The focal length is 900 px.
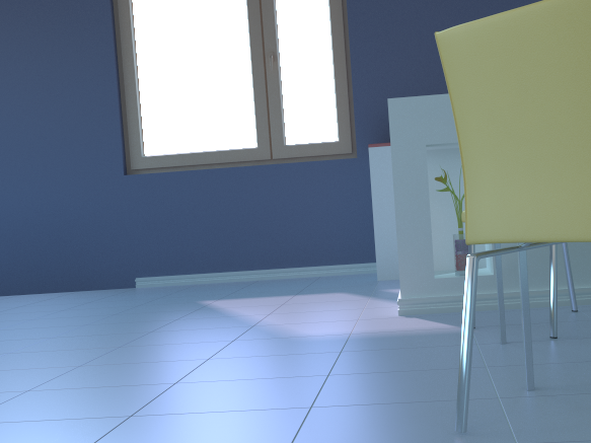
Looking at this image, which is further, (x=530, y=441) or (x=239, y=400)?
(x=239, y=400)

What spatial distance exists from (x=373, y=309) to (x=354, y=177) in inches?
81.2

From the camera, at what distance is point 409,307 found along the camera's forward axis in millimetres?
3296

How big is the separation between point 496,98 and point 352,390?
83cm

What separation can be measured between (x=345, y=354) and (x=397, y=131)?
108cm

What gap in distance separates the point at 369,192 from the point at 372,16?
41.8 inches

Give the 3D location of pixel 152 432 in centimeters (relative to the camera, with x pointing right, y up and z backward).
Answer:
(-28, -41, -176)

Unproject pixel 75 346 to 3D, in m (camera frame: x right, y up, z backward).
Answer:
(-0.76, -0.43, -3.13)

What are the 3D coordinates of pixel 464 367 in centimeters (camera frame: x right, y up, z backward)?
(30, -26, -156)

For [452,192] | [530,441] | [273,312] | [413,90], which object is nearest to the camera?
[530,441]

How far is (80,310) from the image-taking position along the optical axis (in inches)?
175

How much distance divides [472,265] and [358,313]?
1.92 m

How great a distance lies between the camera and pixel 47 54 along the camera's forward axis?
19.0ft

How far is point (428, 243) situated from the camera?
329 centimetres

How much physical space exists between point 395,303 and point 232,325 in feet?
2.42

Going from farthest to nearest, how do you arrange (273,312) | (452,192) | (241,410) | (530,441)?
(273,312), (452,192), (241,410), (530,441)

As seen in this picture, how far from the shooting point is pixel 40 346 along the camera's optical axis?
126 inches

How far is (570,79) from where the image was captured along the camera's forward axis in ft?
4.35

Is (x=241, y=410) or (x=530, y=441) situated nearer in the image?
(x=530, y=441)

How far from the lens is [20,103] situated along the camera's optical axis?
19.1 feet

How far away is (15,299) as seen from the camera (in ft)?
18.0

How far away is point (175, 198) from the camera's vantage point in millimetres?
5683

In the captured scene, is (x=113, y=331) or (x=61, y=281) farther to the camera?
(x=61, y=281)
